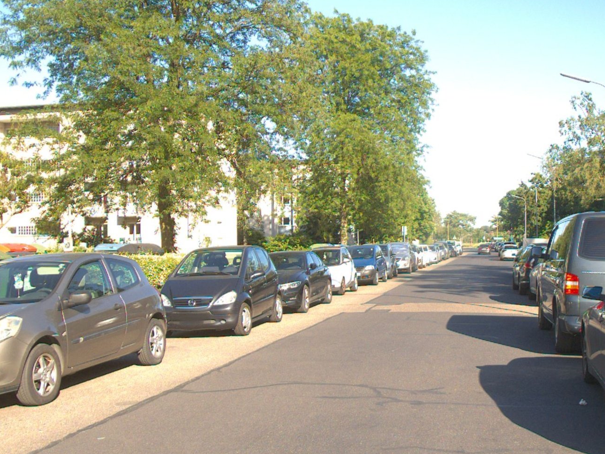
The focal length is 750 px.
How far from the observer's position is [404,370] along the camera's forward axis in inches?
359

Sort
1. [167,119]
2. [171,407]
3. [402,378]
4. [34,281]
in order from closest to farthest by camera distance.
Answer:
[171,407] < [402,378] < [34,281] < [167,119]

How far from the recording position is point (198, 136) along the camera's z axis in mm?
27229

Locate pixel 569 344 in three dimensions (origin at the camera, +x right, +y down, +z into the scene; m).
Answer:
(3.81, 1.59, 10.54)

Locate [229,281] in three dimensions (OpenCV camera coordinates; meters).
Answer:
(-1.29, 0.93, 13.58)

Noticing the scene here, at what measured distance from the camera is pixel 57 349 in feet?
26.7

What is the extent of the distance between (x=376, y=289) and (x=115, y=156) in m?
9.95

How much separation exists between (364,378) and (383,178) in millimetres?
56573

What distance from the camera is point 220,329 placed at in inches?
518

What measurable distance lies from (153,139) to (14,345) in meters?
18.5

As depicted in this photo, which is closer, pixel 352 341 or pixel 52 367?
pixel 52 367

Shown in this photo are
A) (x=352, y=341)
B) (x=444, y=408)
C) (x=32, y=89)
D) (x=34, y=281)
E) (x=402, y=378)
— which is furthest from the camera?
(x=32, y=89)

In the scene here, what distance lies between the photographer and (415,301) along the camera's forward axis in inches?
778

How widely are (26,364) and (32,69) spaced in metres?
22.2

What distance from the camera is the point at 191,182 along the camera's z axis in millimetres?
26081

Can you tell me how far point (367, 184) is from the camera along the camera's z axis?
7633cm

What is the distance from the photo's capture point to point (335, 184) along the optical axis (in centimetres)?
6945

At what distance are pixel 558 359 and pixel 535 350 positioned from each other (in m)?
0.78

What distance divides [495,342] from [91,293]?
6312mm

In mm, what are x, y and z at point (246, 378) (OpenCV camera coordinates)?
(-649, 1695, 8887)

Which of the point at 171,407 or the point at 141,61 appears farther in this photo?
the point at 141,61

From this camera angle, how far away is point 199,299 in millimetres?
13358

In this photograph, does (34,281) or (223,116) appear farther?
(223,116)
